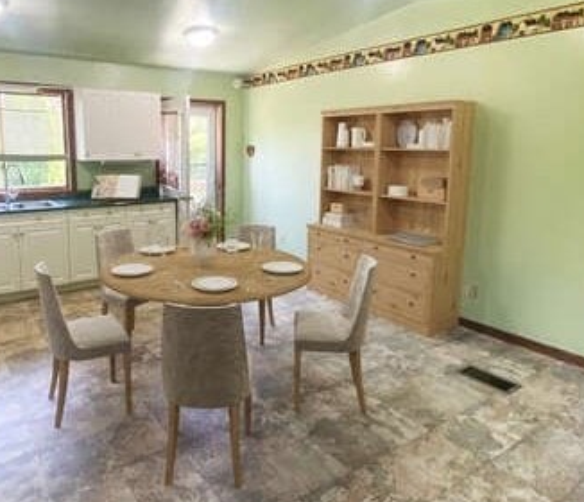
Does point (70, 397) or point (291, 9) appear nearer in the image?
point (70, 397)

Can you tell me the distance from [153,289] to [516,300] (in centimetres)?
279

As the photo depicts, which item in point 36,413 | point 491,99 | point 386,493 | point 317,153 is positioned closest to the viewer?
point 386,493

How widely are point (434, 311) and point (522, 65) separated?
185 centimetres

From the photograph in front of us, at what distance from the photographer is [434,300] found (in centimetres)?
407

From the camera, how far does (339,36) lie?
17.2 feet

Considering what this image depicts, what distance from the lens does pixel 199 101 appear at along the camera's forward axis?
20.7 feet

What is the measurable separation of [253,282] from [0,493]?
61.0 inches

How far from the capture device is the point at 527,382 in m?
3.41

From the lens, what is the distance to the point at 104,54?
5.11 metres

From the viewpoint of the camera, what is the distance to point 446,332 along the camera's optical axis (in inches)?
166

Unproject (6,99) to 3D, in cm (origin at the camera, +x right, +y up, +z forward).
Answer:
(-285, 151, 480)

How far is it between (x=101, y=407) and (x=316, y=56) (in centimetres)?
425

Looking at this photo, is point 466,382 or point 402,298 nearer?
point 466,382

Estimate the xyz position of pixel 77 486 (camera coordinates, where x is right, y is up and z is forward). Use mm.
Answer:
(-948, -1042, 2104)

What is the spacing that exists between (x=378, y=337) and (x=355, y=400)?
107cm

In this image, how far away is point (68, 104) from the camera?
5205 mm

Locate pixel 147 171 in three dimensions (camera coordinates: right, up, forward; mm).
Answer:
(-1715, 932, 5848)

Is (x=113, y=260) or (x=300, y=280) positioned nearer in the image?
(x=300, y=280)

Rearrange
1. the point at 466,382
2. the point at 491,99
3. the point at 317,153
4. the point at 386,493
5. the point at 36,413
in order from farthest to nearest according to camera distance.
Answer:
the point at 317,153, the point at 491,99, the point at 466,382, the point at 36,413, the point at 386,493

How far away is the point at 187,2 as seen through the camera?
4091 mm

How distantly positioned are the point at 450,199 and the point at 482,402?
63.0 inches

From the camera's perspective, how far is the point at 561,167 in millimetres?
3735
